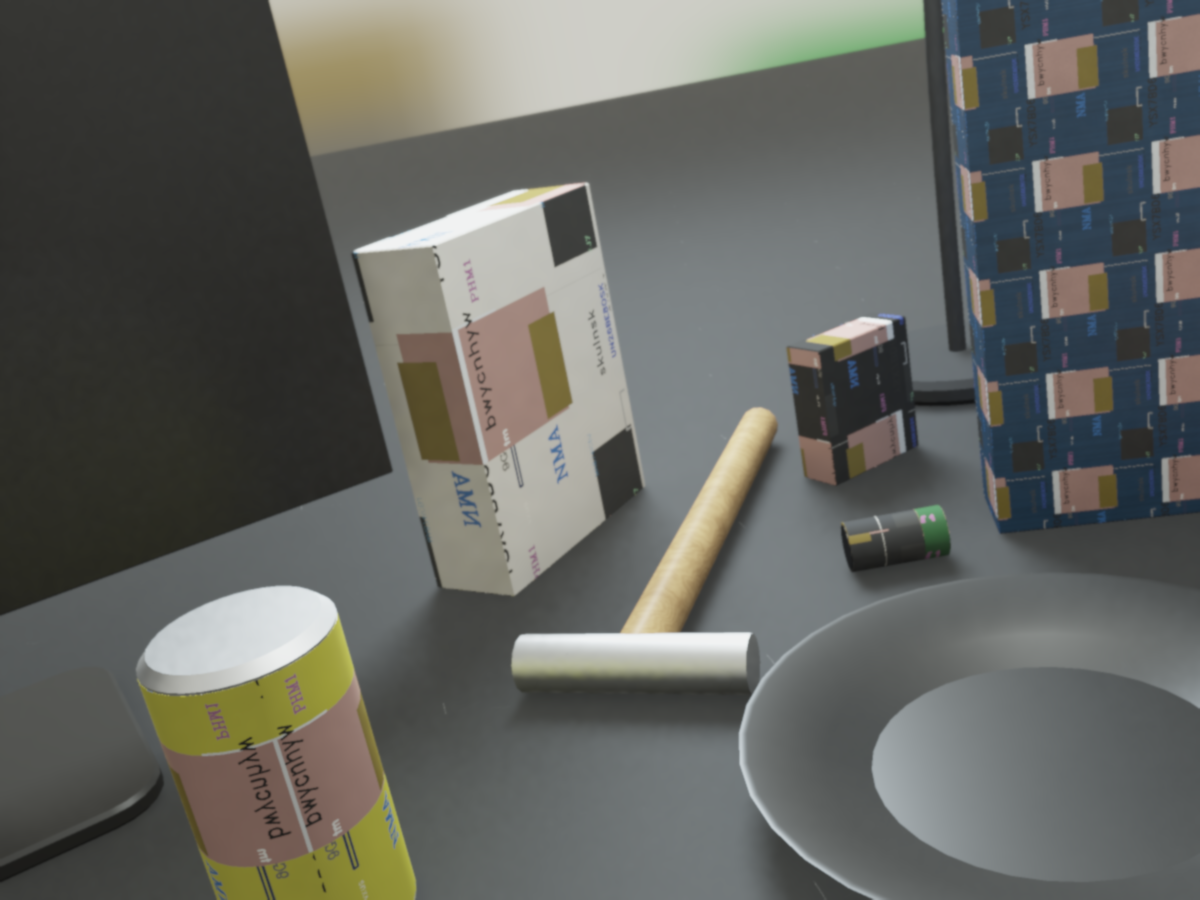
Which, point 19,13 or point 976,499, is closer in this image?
point 19,13

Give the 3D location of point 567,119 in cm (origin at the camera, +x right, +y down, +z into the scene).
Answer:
(-11.2, -113.5, 409.6)

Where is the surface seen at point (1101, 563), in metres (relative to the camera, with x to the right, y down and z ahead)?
(0.241, 0.055, 0.573)

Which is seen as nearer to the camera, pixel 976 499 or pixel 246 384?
pixel 246 384

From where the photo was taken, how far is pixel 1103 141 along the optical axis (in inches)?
21.49

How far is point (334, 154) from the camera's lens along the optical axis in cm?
469.9

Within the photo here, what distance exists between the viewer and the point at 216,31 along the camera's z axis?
549 mm

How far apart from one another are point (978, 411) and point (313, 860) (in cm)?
42.0

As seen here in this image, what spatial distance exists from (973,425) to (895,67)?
3.08m

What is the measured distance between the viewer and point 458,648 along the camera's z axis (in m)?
0.61

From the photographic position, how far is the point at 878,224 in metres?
1.43

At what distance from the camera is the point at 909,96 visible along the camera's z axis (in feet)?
8.93

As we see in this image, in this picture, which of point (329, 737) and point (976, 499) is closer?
point (329, 737)

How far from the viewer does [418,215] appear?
235.5cm

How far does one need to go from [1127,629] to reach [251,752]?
0.35 meters

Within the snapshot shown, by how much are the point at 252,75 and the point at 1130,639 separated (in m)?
0.46

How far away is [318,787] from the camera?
0.39m
